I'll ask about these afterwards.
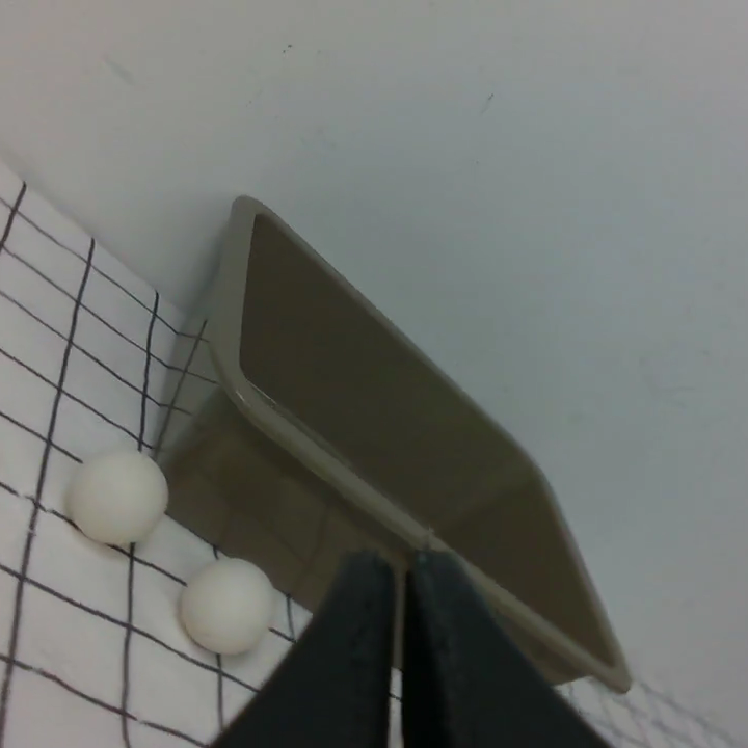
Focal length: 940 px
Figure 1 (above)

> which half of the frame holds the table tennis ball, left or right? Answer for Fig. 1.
left
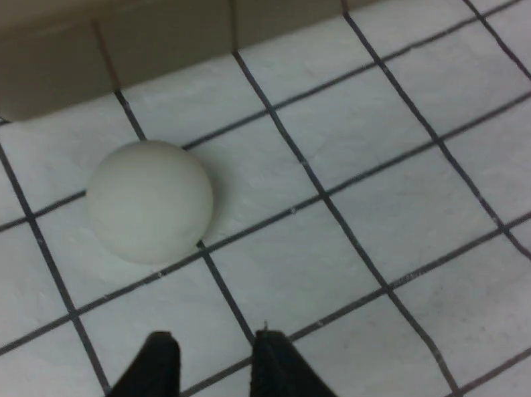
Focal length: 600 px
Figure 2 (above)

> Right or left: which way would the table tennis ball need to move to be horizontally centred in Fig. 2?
right
